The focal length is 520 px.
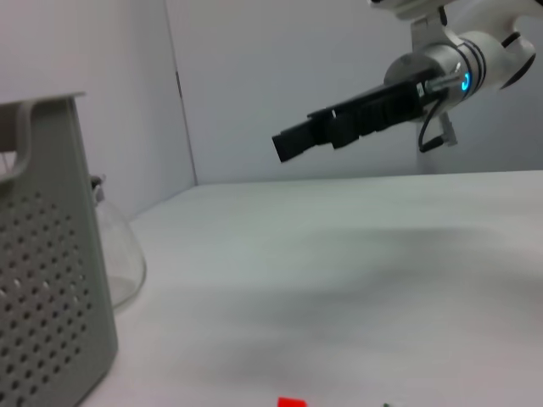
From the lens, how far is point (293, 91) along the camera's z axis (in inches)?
33.16

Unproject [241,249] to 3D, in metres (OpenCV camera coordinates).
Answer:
(-0.028, 0.048, 0.583)

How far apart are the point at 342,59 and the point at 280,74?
0.103 meters

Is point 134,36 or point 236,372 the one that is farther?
point 134,36

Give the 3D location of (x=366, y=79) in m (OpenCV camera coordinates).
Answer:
(0.154, -0.197, 0.800)

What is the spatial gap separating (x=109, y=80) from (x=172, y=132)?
0.166m

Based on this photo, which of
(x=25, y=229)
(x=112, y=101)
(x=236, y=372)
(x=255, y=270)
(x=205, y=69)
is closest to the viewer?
(x=25, y=229)

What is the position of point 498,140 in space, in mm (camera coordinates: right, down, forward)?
(342, -99, 768)

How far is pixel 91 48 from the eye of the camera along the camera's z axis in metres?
0.703

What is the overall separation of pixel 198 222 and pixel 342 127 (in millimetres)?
403

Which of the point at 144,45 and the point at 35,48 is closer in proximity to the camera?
the point at 35,48

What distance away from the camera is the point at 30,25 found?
23.98 inches

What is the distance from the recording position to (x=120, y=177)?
755mm

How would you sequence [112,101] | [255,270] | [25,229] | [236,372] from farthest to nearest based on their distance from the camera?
[112,101] → [255,270] → [236,372] → [25,229]

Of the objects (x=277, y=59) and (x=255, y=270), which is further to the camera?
(x=277, y=59)

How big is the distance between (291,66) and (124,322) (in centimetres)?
53.0

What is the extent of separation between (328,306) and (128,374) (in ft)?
0.535

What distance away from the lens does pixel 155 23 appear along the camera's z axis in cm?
84.5

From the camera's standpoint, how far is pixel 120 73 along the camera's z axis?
0.758 meters

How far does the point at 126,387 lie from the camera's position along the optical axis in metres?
0.353

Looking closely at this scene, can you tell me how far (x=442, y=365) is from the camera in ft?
1.080

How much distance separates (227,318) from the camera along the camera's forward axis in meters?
0.427

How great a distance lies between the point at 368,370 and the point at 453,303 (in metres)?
0.108
